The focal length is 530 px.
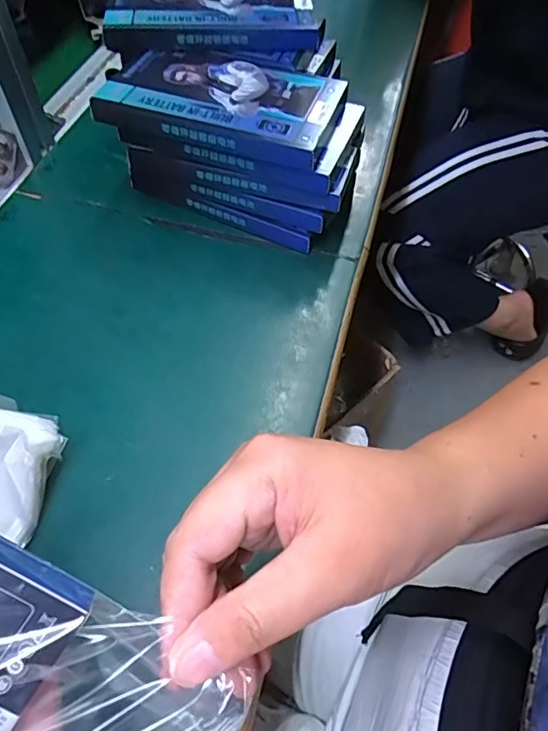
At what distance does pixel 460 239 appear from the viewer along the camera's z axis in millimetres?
968

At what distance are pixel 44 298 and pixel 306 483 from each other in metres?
0.280

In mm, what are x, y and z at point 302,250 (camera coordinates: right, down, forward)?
(22, -89, 408)

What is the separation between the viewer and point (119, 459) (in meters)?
0.308

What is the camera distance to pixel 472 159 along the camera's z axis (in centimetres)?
83.7

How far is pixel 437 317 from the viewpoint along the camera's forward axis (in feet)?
3.462

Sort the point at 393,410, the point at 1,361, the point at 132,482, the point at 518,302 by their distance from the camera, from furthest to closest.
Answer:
the point at 393,410 → the point at 518,302 → the point at 1,361 → the point at 132,482

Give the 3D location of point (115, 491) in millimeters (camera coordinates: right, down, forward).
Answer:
(-89, 71, 296)

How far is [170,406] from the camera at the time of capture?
1.082 feet

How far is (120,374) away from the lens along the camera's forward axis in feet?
1.118

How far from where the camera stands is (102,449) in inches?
12.23

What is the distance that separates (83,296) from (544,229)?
2.925ft

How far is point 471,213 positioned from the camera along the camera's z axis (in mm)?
918

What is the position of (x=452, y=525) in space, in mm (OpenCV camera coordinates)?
(67, 60, 196)

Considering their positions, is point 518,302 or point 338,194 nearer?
point 338,194

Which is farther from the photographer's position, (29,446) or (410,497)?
(29,446)

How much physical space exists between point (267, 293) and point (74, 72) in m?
0.406

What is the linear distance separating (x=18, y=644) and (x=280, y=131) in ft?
1.062

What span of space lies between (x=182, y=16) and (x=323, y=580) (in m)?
0.423

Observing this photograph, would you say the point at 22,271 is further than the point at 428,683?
Yes

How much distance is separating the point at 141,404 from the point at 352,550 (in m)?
0.195

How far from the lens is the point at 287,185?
1.237 ft

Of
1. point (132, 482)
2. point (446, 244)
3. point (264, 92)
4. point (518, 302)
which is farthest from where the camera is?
point (518, 302)
